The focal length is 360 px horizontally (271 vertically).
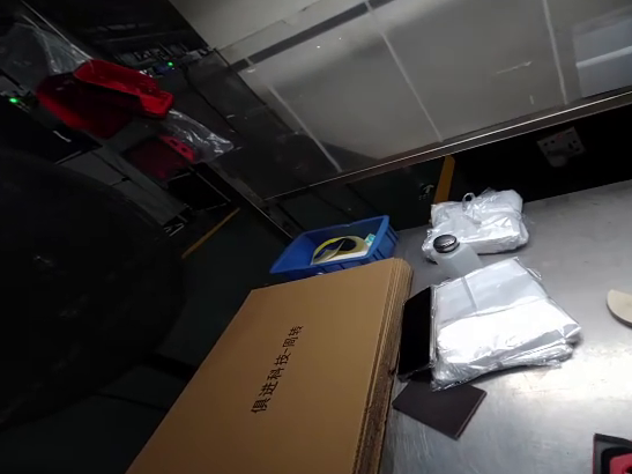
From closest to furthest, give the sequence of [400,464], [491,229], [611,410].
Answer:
[611,410]
[400,464]
[491,229]

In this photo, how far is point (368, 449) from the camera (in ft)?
1.24

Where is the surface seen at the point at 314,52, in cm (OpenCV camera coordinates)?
(0.7, -38.4, 64.5)

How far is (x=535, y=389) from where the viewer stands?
13.26 inches

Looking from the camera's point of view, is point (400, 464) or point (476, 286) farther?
point (476, 286)

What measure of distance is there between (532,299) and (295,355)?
1.189ft

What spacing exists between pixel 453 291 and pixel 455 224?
193 mm

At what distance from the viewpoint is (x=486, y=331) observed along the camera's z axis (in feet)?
1.34

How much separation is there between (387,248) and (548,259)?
33.2cm

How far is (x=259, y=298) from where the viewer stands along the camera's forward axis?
75.9 cm

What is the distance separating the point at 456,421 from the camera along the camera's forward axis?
0.36 metres

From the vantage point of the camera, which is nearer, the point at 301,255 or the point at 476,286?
the point at 476,286

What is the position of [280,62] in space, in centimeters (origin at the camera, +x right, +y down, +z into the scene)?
(-4.4, -36.4, 66.3)

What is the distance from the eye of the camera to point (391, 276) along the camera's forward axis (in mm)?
600

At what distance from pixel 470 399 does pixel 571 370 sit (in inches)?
4.94

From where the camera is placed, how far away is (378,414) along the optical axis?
411 mm

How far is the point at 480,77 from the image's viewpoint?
0.55m

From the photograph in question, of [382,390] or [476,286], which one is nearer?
[382,390]

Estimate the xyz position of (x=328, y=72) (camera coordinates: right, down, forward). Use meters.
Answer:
(0.030, -0.357, 0.662)

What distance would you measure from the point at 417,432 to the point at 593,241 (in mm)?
439

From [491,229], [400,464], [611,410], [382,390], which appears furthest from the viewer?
[491,229]

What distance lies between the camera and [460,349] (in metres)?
0.41

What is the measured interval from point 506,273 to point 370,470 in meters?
0.36
